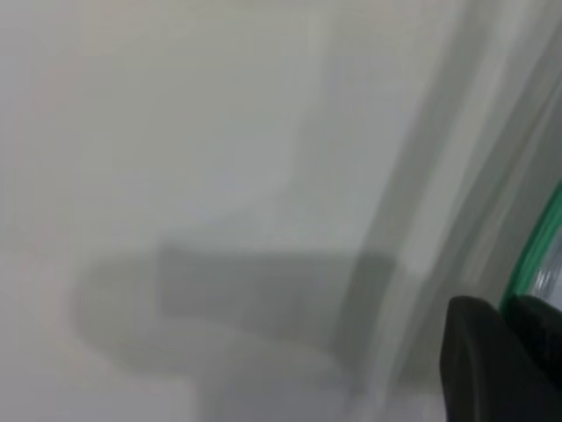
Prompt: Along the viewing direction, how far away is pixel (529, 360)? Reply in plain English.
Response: The camera is 0.093 metres from pixel (529, 360).

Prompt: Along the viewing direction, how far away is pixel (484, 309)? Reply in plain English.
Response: The camera is 0.115 metres from pixel (484, 309).

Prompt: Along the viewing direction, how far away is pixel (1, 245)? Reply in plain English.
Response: The camera is 0.145 metres from pixel (1, 245).

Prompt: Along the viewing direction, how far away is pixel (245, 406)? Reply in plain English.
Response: The camera is 0.151 metres from pixel (245, 406).

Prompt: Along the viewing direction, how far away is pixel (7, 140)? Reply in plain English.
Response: The camera is 0.147 metres from pixel (7, 140).

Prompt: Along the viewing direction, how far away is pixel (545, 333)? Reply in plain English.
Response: The camera is 0.102 metres from pixel (545, 333).

